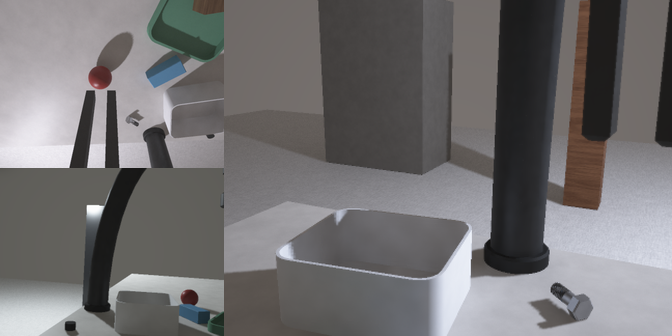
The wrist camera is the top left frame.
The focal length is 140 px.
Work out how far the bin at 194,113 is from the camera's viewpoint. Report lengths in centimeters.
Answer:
around 52.8 cm
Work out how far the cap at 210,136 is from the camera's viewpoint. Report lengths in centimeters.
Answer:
around 58.2 cm
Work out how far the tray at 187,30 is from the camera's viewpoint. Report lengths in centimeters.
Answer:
around 35.8 cm
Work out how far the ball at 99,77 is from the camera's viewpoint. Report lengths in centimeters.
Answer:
around 37.4 cm
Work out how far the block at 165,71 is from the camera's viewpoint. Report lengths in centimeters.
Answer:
around 38.8 cm
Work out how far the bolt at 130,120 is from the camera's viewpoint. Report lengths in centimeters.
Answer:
around 52.7 cm
